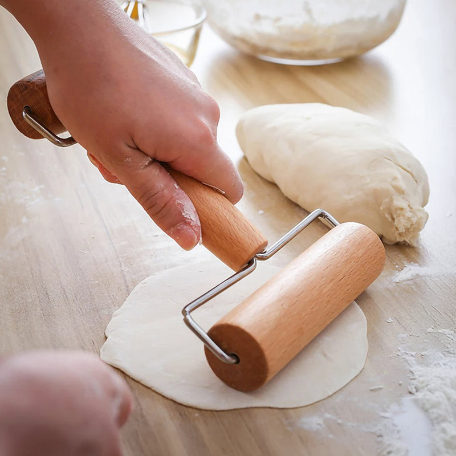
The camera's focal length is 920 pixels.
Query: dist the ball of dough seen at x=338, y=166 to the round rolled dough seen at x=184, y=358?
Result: 166 mm.
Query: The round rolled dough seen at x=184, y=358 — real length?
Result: 138 mm.
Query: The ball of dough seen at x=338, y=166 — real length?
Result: 132 mm.
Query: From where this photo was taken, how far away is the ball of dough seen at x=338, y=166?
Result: 574 mm.
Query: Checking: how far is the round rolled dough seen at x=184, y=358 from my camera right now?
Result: 487 mm.
